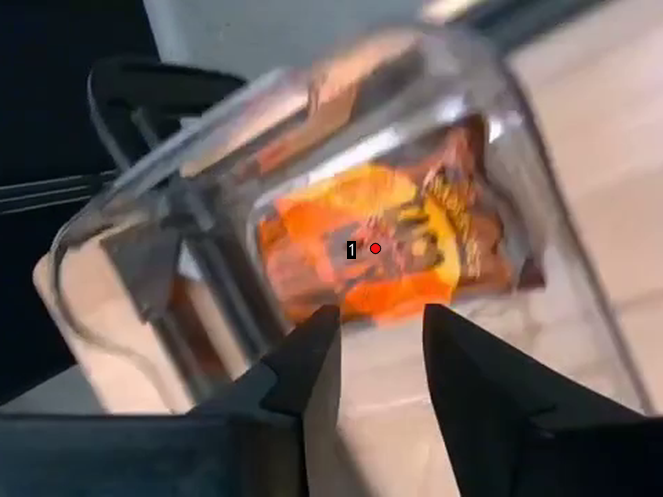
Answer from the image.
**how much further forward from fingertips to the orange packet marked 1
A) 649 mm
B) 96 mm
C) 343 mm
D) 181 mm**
B

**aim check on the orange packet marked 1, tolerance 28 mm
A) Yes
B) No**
A

